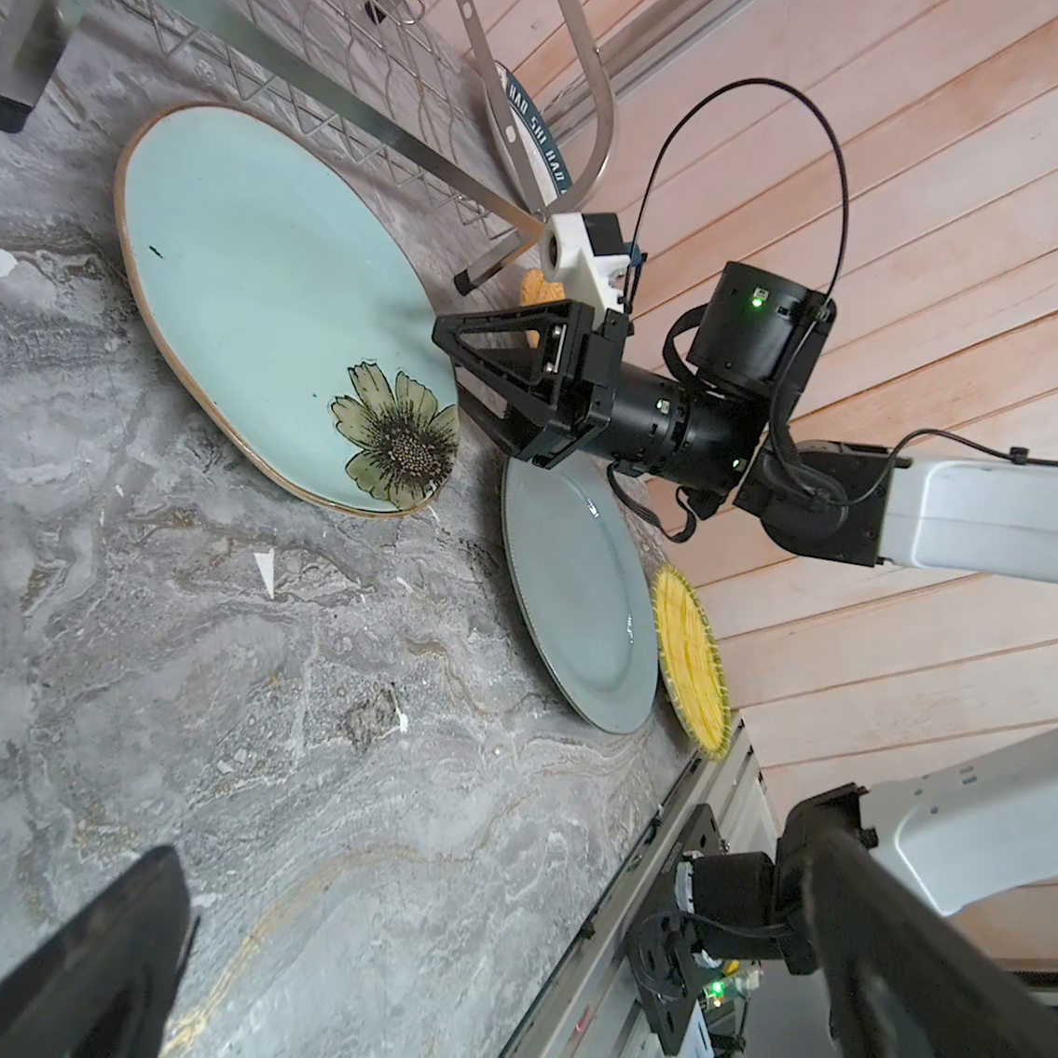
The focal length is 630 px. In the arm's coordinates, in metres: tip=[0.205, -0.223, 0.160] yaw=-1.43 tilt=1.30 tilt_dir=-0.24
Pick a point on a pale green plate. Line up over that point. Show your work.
Pale green plate: pixel (281, 298)
Spot straight below the gripper: (59, 929)
Offset right in the picture ≈ 0.002 m
Offset up in the picture ≈ 0.248 m
Picture right, in the arm's axes = (cos(yaw), sin(yaw)) = (cos(-1.43), sin(-1.43)) = (0.140, -0.990)
Picture up, in the arm's axes = (-sin(yaw), cos(yaw)) = (0.990, 0.140)
Move = offset right × picture right + offset up × picture up = 0.002 × (0.140, -0.990) + 0.248 × (0.990, 0.140) = (0.246, 0.033) m
Goal = tip + move = (0.205, -0.223) + (0.246, 0.033) = (0.451, -0.190) m
Length of the move = √(0.246² + 0.033²) = 0.248 m
Already lined up (within 0.02 m)? 0.248 ≥ 0.02, so no
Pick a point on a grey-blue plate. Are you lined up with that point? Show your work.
Grey-blue plate: pixel (573, 555)
Spot straight below the gripper: (59, 929)
Offset right in the picture ≈ 0.280 m
Offset up in the picture ≈ 0.250 m
Picture right, in the arm's axes = (cos(yaw), sin(yaw)) = (cos(-1.43), sin(-1.43)) = (0.140, -0.990)
Picture up, in the arm's axes = (-sin(yaw), cos(yaw)) = (0.990, 0.140)
Move = offset right × picture right + offset up × picture up = 0.280 × (0.140, -0.990) + 0.250 × (0.990, 0.140) = (0.287, -0.242) m
Goal = tip + move = (0.205, -0.223) + (0.287, -0.242) = (0.492, -0.465) m
Length of the move = √(0.287² + (-0.242)²) = 0.375 m
Lined up (within 0.02 m)? 0.375 ≥ 0.02, so no
